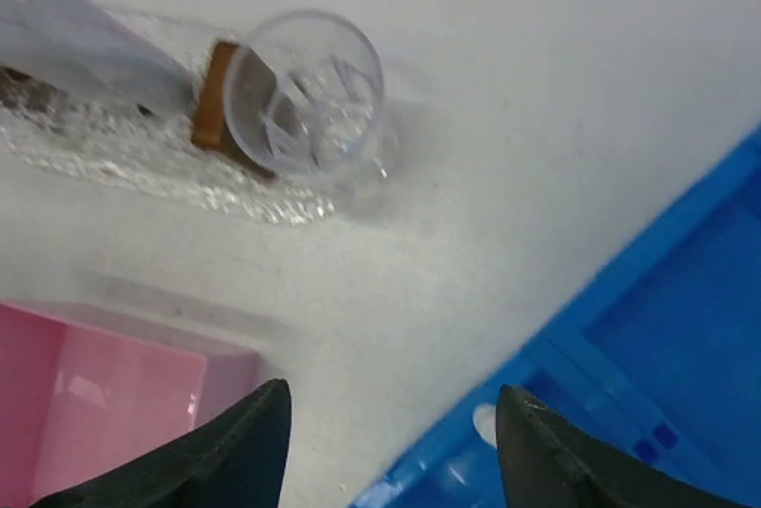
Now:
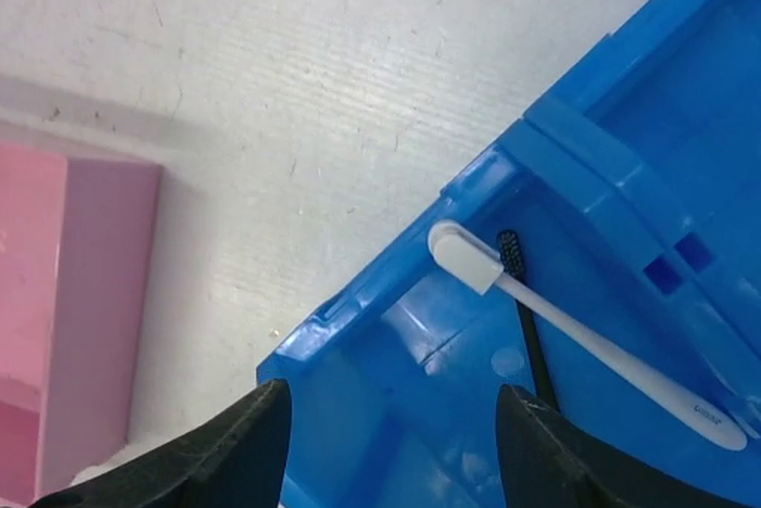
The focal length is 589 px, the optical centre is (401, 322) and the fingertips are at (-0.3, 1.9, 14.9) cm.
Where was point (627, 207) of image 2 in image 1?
[616, 406]
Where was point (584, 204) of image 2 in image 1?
[585, 401]
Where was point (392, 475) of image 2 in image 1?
out of view
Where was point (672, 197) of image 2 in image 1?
[646, 398]
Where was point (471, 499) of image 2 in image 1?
out of view
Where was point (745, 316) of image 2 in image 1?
[708, 479]
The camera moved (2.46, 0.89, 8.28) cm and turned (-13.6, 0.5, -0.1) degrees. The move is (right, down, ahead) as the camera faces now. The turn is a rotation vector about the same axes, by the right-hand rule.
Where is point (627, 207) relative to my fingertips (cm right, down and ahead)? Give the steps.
Match in image 1: (616, 406)
Lens distortion: small
Corrected for the turn = (616, 406) rotated by (13.6, -0.5, 0.1) degrees = (609, 266)
Disparity in y = 266 − 207 = 59 px
Pixels from centre = 266 − 322 = -56 px
Depth = (focal length × move down − pixels from centre × move ahead) / disparity = (589 × 0.89 − (-56) × 8.28) / 59 = (524.21 − (-463.68)) / 59 = 987.89 / 59 = 16.7 cm
Right of the camera = (x − centre x) × depth / focal length = (627 − 401) × 16.7 / 589 = 6.4 cm
Down from the camera = (y − centre y) × depth / focal length = (207 − 322) × 16.7 / 589 = -3.3 cm
Offset = (right, down, depth) − fingertips = (6.4, -3.3, 16.7) − (-0.3, 1.9, 14.9) = (6.7, -5.2, 1.8) cm
Is that point where the fingertips would close? no
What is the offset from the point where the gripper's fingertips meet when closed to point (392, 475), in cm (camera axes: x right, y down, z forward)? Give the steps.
Match in image 1: out of view, so can't triangulate
Estimated depth ≈ 25.5 cm
Right of the camera = (x − centre x) × depth / focal length = (392 − 401) × 25.5 / 589 = -0.4 cm
Down from the camera = (y − centre y) × depth / focal length = (475 − 322) × 25.5 / 589 = 6.6 cm
Offset = (right, down, depth) − fingertips = (-0.4, 6.6, 25.5) − (-0.3, 1.9, 14.9) = (-0.1, 4.7, 10.6) cm
Is that point where the fingertips would close? no
